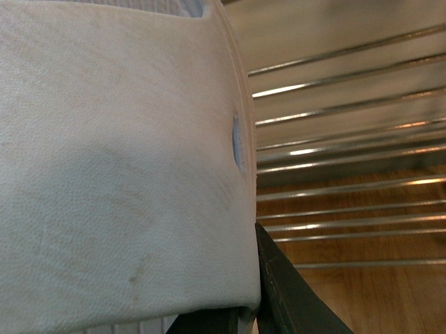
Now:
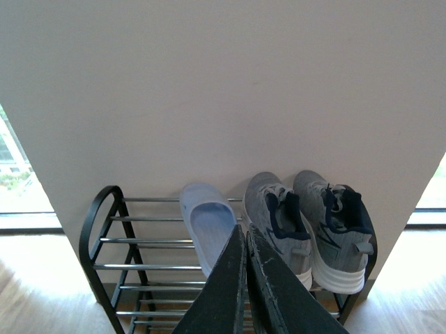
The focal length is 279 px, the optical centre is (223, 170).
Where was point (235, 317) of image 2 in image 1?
on the gripper
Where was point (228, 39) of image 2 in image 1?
out of view
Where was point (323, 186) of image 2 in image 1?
out of view
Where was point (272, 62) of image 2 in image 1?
out of view
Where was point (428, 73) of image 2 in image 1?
out of view
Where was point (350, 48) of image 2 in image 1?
out of view
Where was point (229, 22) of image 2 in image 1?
out of view
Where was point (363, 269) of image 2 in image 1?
out of view
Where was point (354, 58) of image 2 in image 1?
out of view
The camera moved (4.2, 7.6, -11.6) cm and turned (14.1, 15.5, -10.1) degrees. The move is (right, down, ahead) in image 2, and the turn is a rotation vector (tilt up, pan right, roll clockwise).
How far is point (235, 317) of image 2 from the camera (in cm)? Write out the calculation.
Match in image 1: it moves with the camera, so can't triangulate
Estimated depth ≈ 5.9 cm
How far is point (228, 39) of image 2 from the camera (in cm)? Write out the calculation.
Match in image 1: out of view, so can't triangulate
Estimated depth ≈ 45.1 cm
